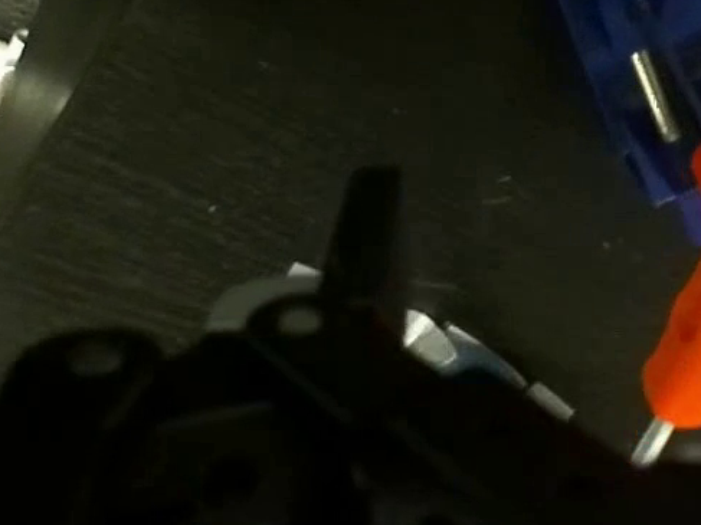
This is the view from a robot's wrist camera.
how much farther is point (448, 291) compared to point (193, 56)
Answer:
about 6.0cm
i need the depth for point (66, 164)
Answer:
about 34.3cm
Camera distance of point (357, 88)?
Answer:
about 33.7cm
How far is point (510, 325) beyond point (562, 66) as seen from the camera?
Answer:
about 5.9cm
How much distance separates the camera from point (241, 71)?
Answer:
about 33.0cm
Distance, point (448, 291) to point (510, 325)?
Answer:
about 3.1cm
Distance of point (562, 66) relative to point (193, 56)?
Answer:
about 11.7cm
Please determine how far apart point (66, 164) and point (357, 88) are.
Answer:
about 9.2cm
